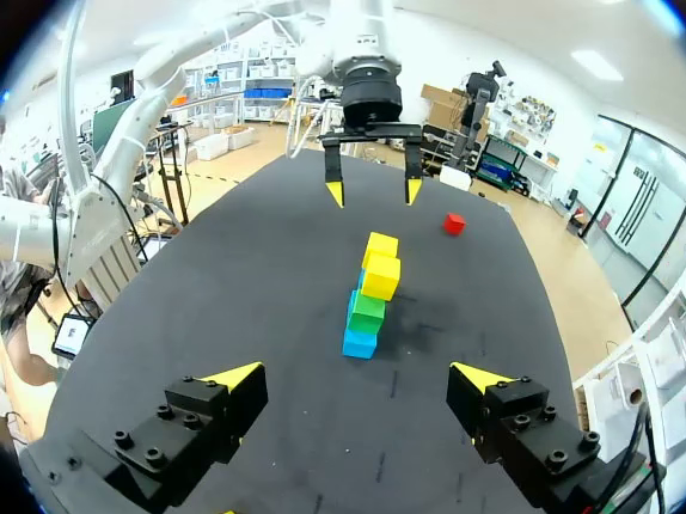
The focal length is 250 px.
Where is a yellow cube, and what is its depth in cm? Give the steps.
Position in the image: (384, 269)
Edges: (376, 298), (387, 256)
Apparent size = √((387 - 376)² + (298 - 256)²) = 43 px
True size ≈ 4.1 cm
Distance = focal length · true size / apparent size = 250 · 4.1 / 43 = 23.8 cm
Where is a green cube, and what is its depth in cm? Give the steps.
Position in the image: (367, 310)
Edges: (349, 310), (383, 316)
Apparent size = √((383 - 349)² + (316 - 310)²) = 35 px
True size ≈ 3.2 cm
Distance = focal length · true size / apparent size = 250 · 3.2 / 35 = 22.9 cm
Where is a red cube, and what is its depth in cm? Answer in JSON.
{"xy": [455, 224], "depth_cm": 46.4}
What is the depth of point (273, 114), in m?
3.431
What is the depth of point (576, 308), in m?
1.568
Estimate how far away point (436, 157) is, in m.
2.969
